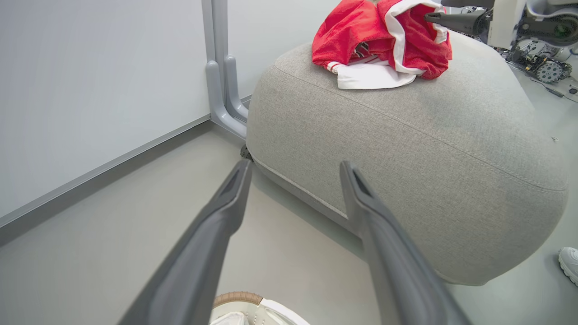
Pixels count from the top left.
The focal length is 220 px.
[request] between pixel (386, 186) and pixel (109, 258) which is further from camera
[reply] Pixel (109, 258).
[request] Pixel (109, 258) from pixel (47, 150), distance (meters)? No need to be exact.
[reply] 0.23 m.
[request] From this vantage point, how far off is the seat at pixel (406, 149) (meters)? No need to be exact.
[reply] 0.32 m.
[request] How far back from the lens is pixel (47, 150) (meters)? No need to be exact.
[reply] 0.38 m.
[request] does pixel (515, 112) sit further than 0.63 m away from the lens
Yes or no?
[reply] No.
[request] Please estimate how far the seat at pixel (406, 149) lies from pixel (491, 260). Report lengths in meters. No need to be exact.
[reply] 0.22 m.
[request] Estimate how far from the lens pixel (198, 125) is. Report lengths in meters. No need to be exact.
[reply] 0.74 m.
